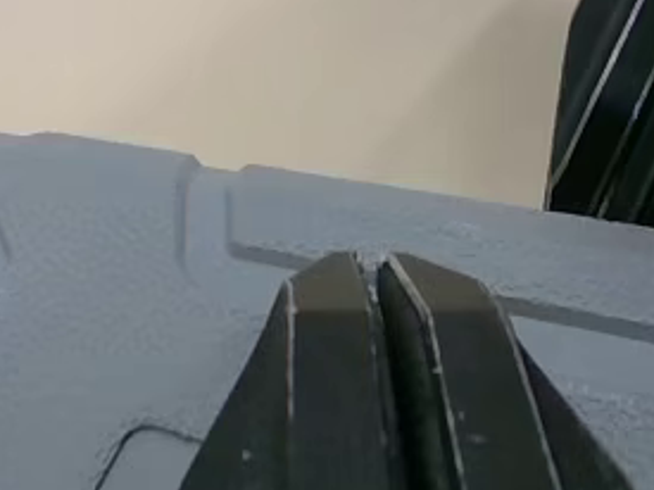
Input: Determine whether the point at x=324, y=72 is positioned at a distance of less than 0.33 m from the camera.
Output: Yes
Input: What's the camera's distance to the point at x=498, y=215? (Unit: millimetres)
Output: 122 mm
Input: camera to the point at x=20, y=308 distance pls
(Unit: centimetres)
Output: 11.8 cm
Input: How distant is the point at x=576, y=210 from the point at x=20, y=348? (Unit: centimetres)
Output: 7.5 cm
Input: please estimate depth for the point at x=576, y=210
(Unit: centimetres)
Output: 12.6 cm
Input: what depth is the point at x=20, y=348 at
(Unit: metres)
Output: 0.115 m
